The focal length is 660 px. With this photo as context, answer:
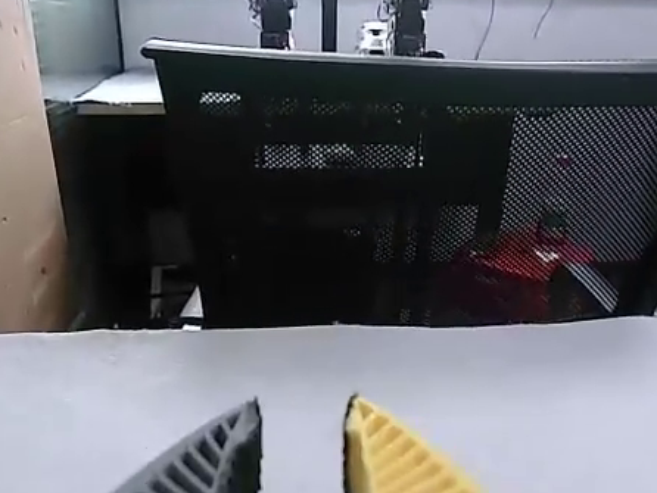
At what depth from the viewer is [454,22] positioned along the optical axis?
7.868 feet

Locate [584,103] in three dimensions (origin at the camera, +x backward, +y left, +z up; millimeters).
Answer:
(-555, -208, 116)

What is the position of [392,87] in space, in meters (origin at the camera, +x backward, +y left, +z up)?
(-0.560, -0.053, 0.132)

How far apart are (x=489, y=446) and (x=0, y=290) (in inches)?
49.48

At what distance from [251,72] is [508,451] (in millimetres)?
368

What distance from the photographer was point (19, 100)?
1.464 meters

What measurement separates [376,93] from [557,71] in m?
0.143

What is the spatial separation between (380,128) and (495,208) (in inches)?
5.31

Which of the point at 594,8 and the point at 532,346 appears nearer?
the point at 532,346

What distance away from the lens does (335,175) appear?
2.010 feet

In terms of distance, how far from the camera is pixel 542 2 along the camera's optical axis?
2364 millimetres

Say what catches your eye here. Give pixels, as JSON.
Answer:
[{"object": "black mesh chair", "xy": [461, 181]}]

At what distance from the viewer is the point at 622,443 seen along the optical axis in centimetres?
36.1

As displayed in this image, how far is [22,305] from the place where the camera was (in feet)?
4.761

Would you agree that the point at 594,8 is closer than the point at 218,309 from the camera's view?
No

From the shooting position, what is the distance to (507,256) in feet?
2.121

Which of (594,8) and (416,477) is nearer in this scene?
(416,477)

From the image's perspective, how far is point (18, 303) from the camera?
1428 millimetres
